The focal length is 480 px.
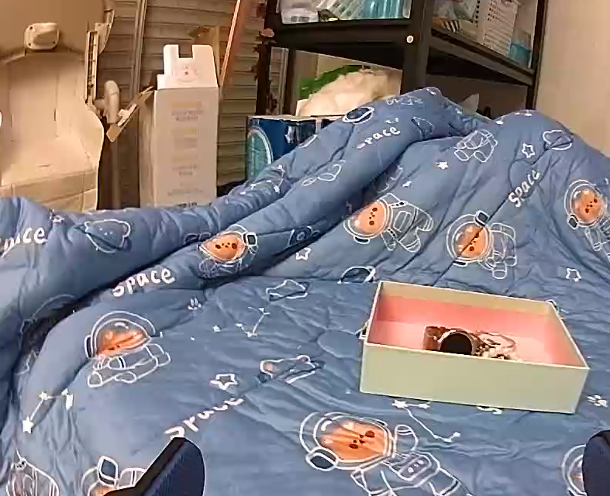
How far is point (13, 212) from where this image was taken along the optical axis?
0.444 metres

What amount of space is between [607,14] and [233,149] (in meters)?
1.487

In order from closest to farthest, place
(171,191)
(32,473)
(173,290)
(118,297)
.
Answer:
(32,473) < (118,297) < (173,290) < (171,191)

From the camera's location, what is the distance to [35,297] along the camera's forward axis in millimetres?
416

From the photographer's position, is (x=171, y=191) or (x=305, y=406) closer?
(x=305, y=406)

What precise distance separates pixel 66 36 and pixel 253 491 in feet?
4.841

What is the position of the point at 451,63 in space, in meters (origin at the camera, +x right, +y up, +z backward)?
(0.383, 0.522, -1.205)

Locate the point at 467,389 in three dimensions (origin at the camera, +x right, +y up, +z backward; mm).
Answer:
(137, -120, -375)

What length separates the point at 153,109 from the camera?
0.773m

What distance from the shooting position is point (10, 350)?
1.323 ft

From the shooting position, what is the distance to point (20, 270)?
0.418 metres

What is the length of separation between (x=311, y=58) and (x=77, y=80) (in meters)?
1.168

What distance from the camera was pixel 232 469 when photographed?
290 millimetres

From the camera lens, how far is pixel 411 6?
2.922 feet

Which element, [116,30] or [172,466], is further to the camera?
[116,30]

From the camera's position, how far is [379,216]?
630 mm

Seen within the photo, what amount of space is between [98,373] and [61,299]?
11.0 centimetres

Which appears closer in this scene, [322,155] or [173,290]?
[173,290]

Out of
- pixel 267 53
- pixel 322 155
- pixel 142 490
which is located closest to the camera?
pixel 142 490

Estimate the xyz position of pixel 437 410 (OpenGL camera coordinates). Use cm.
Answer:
(10.9, -13.6, -37.0)

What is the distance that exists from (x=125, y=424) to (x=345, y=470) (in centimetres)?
16.9

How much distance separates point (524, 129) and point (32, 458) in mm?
750

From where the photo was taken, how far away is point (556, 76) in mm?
1407
